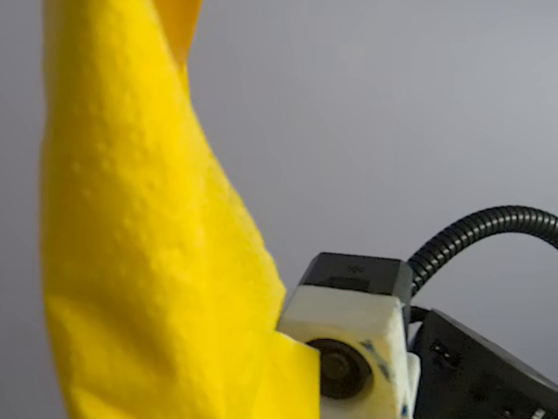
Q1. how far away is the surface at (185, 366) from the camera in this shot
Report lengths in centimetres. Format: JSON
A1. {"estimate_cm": 6.4}

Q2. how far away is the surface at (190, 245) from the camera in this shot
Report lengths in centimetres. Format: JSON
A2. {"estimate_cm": 6.3}

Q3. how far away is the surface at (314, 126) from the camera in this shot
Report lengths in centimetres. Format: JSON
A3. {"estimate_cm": 70.4}

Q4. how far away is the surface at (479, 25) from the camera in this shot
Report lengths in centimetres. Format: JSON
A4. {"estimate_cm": 70.4}

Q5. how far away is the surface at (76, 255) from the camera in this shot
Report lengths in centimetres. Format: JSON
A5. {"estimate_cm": 5.9}

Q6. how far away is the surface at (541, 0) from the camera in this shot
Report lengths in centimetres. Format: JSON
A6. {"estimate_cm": 70.4}

